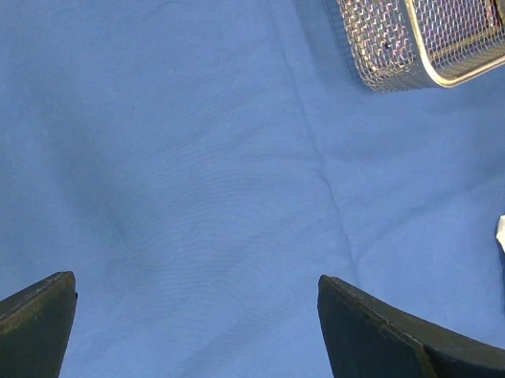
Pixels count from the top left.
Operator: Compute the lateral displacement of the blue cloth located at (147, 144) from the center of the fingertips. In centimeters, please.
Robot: 3.4 centimeters to the left
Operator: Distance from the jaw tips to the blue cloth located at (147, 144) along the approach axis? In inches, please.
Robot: 5.4 inches
